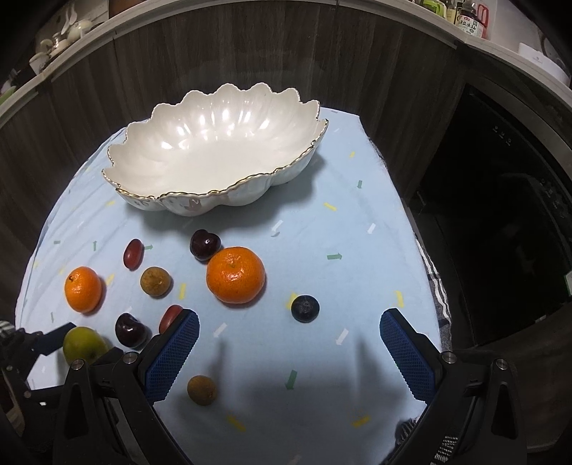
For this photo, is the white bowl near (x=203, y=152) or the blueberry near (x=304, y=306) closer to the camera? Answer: Looks like the blueberry.
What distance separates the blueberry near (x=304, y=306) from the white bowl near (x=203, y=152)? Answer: It's about 25.5 centimeters.
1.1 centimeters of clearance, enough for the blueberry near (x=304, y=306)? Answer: no
